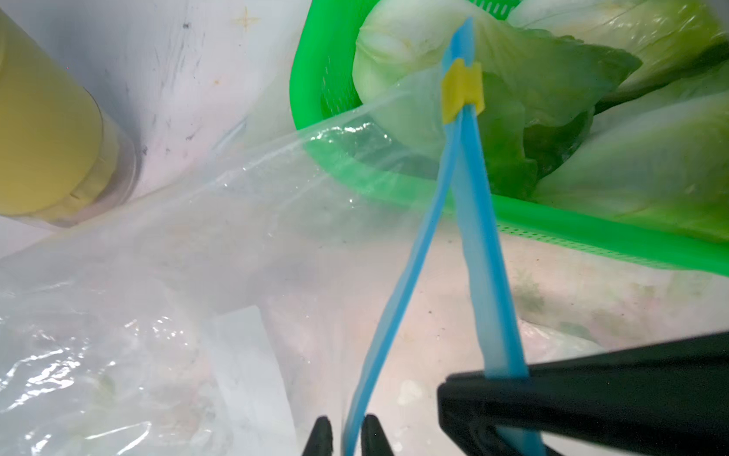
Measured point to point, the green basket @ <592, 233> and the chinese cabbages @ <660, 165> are 0.057 m apart.
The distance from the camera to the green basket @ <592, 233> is 0.160 m.
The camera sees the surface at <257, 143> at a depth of 0.270 m.
